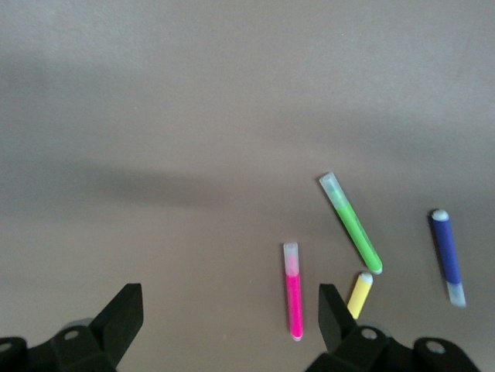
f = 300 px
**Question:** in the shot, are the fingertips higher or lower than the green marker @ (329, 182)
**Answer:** The fingertips are lower in the shot.

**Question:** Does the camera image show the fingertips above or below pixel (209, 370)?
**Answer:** In the camera image, the fingertips are above pixel (209, 370).

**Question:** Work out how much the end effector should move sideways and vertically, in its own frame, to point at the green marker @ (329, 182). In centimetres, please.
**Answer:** Shift 8.9cm to the right and 5.7cm up.

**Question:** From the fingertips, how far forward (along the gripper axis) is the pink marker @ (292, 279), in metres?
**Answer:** 0.169m ahead.

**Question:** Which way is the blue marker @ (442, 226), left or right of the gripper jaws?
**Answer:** I'm going with right.

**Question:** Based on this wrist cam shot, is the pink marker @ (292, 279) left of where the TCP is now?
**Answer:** No.

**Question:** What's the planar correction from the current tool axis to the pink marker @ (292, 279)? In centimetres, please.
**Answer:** It's 5.8cm to the right and 5.4cm down in the gripper's frame.

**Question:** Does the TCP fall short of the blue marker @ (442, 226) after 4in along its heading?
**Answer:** Yes.

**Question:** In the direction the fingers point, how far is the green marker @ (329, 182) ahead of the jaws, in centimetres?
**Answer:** It's 13.9cm.

